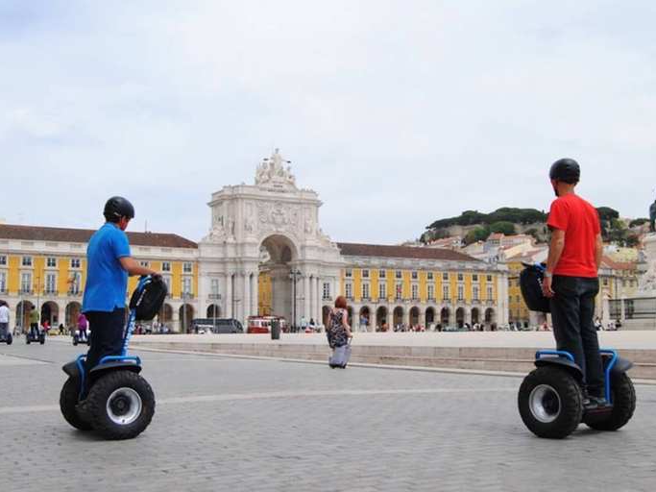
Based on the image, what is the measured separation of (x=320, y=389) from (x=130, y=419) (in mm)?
4621

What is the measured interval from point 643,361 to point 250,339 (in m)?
26.3

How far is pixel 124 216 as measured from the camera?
6885mm

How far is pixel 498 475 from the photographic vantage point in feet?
15.7

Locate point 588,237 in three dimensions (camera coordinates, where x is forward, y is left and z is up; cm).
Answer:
(651, -198, 6)

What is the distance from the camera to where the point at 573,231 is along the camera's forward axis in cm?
648

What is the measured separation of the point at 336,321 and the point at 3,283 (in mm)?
70308

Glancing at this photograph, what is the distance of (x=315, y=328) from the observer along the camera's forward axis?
76.9m

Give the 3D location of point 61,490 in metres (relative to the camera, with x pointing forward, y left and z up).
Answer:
(4.41, 1.38, -1.27)

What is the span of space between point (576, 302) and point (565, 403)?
77 cm

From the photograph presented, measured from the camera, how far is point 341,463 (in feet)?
16.9

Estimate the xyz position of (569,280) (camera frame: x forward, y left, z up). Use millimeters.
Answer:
(6371, -1793, -254)

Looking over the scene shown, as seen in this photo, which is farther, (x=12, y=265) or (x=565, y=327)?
(x=12, y=265)

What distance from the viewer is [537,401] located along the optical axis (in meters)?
6.30

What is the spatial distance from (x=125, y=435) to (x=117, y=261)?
4.32 feet

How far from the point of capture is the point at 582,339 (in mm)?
6407

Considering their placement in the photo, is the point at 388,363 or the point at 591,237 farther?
the point at 388,363

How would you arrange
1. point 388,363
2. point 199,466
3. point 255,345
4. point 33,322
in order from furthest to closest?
point 33,322
point 255,345
point 388,363
point 199,466

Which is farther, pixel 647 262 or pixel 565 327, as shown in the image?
pixel 647 262

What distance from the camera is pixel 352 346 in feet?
69.1

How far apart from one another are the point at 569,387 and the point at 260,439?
224cm

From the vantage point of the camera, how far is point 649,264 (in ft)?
125

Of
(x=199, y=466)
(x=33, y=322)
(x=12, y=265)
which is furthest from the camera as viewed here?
(x=12, y=265)
